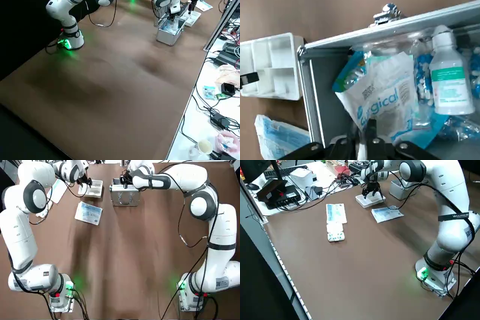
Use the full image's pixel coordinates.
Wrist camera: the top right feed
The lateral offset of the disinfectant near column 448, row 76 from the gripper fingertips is 3.7 inches right.
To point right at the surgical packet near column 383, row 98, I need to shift 0.7 inches right and 1.1 inches up.
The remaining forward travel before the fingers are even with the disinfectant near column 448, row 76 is 1.6 inches.
